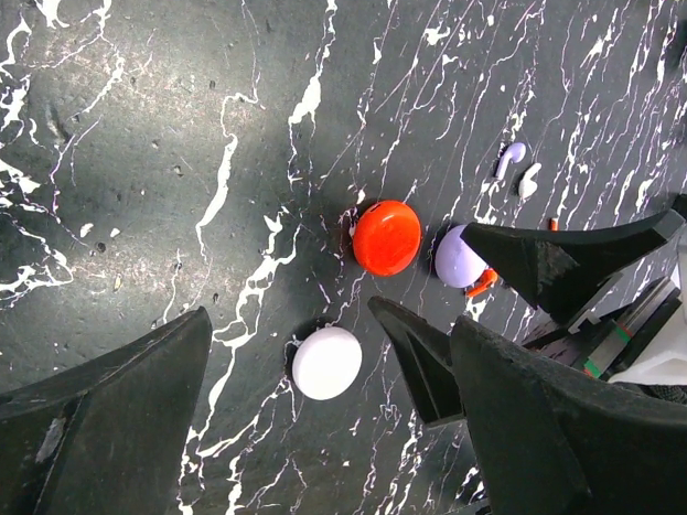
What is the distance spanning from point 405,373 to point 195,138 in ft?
0.558

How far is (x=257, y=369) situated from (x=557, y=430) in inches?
8.50

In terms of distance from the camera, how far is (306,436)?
0.311 metres

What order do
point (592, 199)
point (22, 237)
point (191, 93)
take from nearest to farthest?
point (22, 237), point (191, 93), point (592, 199)

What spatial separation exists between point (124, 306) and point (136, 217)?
0.146 ft

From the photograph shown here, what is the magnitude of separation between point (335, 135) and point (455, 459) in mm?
371

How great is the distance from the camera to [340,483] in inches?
13.83

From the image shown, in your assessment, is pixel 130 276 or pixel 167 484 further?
pixel 130 276

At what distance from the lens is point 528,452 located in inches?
3.42

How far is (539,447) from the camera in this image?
0.269ft

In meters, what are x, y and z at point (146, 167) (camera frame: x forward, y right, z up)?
(0.196, -0.091, 0.042)

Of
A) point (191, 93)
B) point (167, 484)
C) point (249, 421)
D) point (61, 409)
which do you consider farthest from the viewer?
point (249, 421)

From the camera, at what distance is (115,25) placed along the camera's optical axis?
0.173 m

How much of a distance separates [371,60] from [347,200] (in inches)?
3.22

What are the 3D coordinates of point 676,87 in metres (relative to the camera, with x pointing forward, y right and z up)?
(0.496, 0.378, 0.193)

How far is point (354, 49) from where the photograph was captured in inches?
9.47

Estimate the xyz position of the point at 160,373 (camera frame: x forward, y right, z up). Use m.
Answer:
(0.104, -0.045, -0.028)

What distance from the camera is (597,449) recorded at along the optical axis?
0.211 ft

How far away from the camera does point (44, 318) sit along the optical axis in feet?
0.620

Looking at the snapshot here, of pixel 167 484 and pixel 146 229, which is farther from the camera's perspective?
pixel 146 229

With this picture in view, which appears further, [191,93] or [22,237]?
[191,93]

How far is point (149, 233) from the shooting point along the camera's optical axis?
205mm

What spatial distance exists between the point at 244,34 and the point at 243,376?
0.189 m
